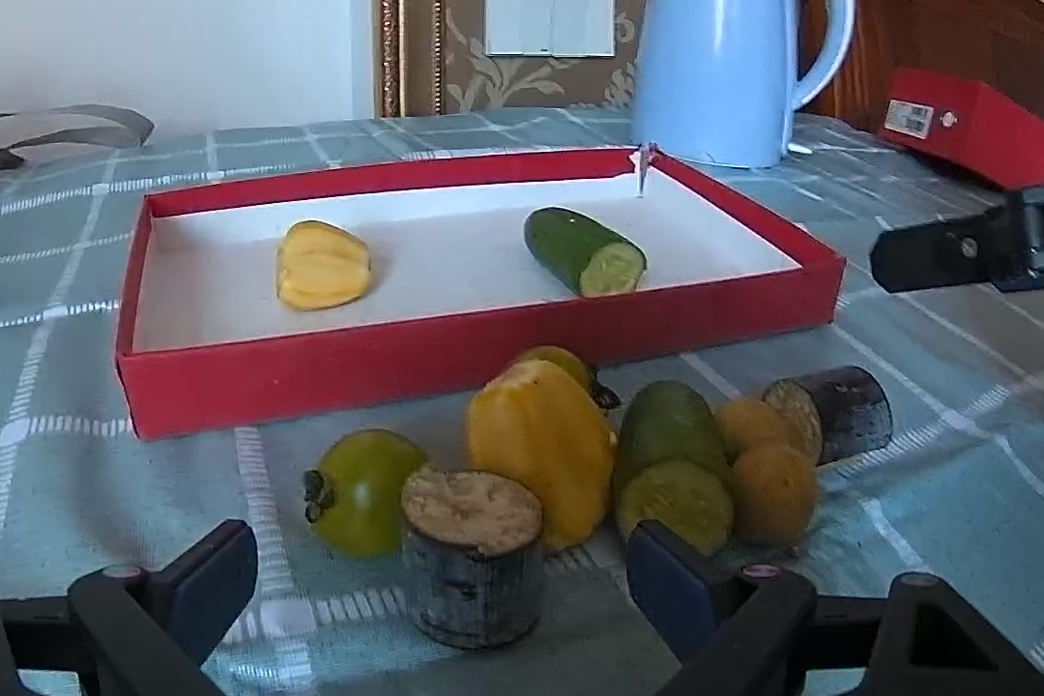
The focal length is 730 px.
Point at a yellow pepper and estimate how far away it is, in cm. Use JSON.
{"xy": [537, 451], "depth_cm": 18.5}
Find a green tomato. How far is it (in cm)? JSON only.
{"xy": [367, 491], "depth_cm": 17.8}
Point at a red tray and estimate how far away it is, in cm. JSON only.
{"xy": [451, 367], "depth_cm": 25.4}
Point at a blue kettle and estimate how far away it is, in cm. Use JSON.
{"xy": [737, 38], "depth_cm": 54.6}
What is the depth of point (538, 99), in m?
0.836
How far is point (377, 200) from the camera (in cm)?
40.7
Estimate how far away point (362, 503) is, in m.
0.178
